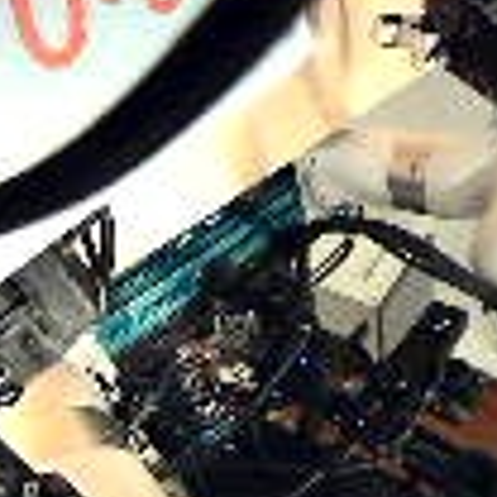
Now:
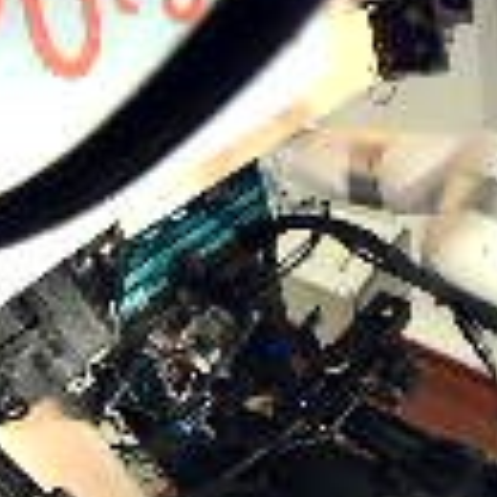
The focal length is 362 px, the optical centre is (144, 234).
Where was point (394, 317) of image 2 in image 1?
[447, 331]
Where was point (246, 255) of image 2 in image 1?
[279, 261]
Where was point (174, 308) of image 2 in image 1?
[205, 317]
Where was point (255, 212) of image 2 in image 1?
[290, 217]
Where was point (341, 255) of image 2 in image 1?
[374, 255]
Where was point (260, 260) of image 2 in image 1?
[294, 266]
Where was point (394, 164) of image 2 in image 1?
[439, 166]
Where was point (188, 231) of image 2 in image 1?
[222, 237]
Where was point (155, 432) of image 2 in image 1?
[182, 449]
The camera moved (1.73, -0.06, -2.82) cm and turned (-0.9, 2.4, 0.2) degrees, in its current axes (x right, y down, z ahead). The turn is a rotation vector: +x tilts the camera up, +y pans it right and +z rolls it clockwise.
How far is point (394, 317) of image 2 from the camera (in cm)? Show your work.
In image 1: (447, 331)
Lens distortion: too large to triangulate
Depth ≈ 25.8 cm
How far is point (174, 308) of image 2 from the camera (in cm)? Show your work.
In image 1: (205, 317)
Lens distortion: small
With the camera's turn undone = (205, 317) rotated by (0.9, -2.4, -0.2) degrees = (190, 310)
Shift in x = 190 - 174 = 16 px
Pixels from centre = 190 - 144 = 46 px
Depth = (focal length × move right - pixels from centre × move ahead) / shift = (362 × 1.73 - 46 × (-2.82)) / 16 = (626.26 - (-129.72)) / 16 = 755.98 / 16 = 47.2 cm
